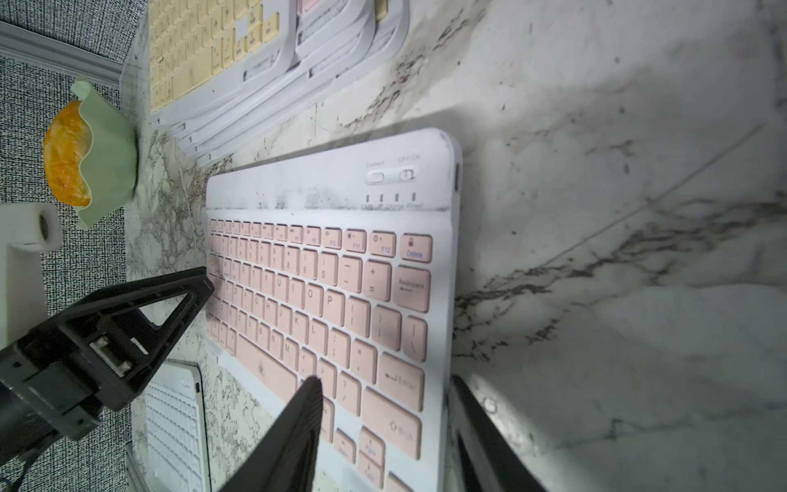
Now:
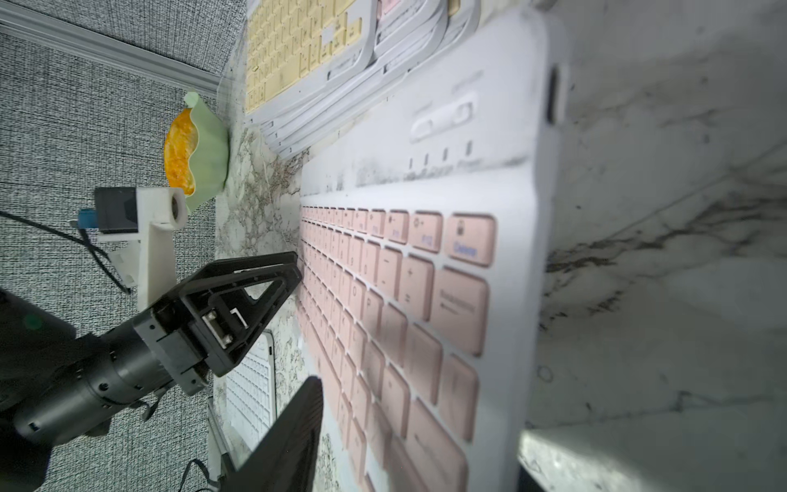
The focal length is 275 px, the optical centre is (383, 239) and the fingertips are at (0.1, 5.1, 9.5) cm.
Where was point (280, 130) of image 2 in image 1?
[195, 133]
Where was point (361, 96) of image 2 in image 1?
[287, 101]
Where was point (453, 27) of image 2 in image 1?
[382, 33]
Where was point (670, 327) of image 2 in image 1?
[602, 356]
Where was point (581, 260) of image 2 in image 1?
[518, 287]
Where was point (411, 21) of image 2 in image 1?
[335, 22]
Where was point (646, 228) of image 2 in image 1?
[577, 257]
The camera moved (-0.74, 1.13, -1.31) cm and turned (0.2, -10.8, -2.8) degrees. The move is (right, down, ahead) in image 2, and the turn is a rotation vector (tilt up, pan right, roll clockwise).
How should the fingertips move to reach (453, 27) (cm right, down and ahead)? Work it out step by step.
In image 1: (382, 33)
Lens distortion: small
Without the rotation = (382, 33) rotated by (-0.2, 10.8, 2.8) degrees = (445, 32)
Disparity in x = 445 − 453 = -8 px, too small to triangulate
Depth by eye ≈ 13.1 cm
Right of the camera ≈ 3.4 cm
Down from the camera ≈ -9.4 cm
From the fingertips = (right, down, depth) − fingertips = (3.4, -9.4, 13.1) − (0.1, 5.1, 9.5) = (3.3, -14.5, 3.6) cm
If I closed now, would that point be between the fingertips? no
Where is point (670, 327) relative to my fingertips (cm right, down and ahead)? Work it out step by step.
In image 1: (602, 356)
Lens distortion: small
Without the rotation = (602, 356) rotated by (-0.2, 10.8, 2.8) degrees = (696, 395)
Disparity in y = 395 − 327 = 68 px
Pixels from centre = 395 − 239 = 156 px
Depth = (focal length × move down − pixels from centre × move ahead) / disparity = (275 × 1.13 − 156 × (-1.31)) / 68 = (310.75 − (-204.36)) / 68 = 515.11 / 68 = 7.6 cm
Right of the camera = (x − centre x) × depth / focal length = (670 − 383) × 7.6 / 275 = 7.9 cm
Down from the camera = (y − centre y) × depth / focal length = (327 − 239) × 7.6 / 275 = 2.4 cm
From the fingertips = (right, down, depth) − fingertips = (7.9, 2.4, 7.6) − (0.1, 5.1, 9.5) = (7.8, -2.7, -1.9) cm
If I closed now, would that point be between the fingertips? no
